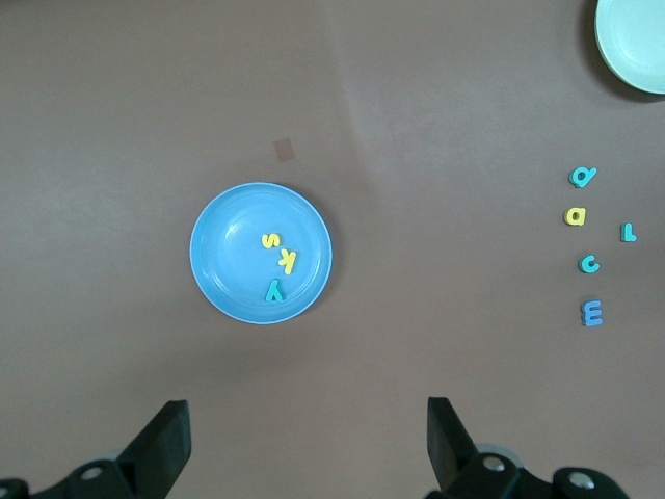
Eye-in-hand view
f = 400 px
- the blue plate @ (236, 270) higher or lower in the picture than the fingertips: higher
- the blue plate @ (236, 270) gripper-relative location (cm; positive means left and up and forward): [+13.4, +0.1, +41.8]
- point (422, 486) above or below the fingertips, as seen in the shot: below
